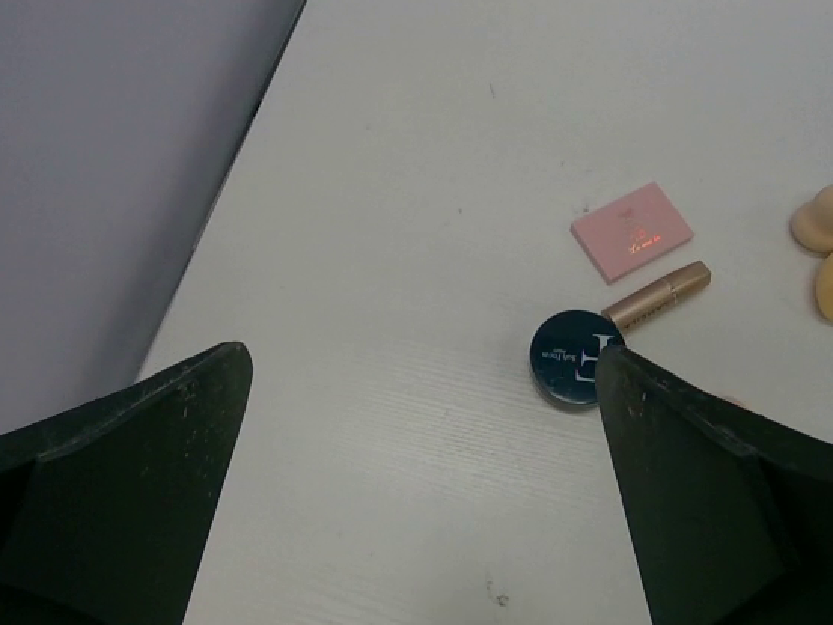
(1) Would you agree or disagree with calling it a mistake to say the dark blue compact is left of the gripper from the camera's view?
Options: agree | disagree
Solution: agree
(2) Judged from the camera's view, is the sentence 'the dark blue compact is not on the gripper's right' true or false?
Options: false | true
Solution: false
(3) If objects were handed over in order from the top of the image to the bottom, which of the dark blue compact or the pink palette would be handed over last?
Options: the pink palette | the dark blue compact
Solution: the dark blue compact
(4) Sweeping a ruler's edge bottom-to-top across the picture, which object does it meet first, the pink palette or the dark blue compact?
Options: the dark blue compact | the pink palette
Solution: the dark blue compact
